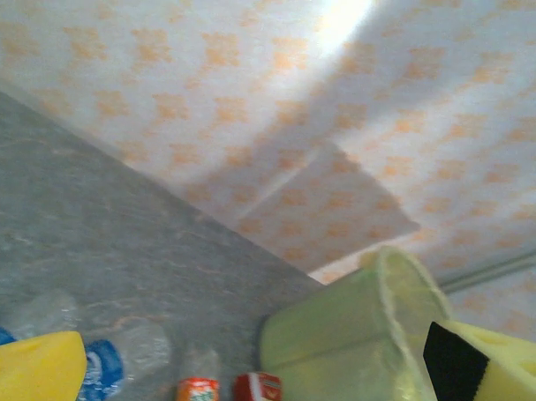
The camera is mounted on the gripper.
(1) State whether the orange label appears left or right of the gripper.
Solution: left
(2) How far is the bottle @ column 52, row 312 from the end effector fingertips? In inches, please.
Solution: 14.6 in
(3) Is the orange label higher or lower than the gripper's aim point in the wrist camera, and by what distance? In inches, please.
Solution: down 13.8 in
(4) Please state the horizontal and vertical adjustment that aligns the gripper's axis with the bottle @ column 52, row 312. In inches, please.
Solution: left 8.8 in, down 7.7 in
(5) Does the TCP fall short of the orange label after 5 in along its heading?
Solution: yes
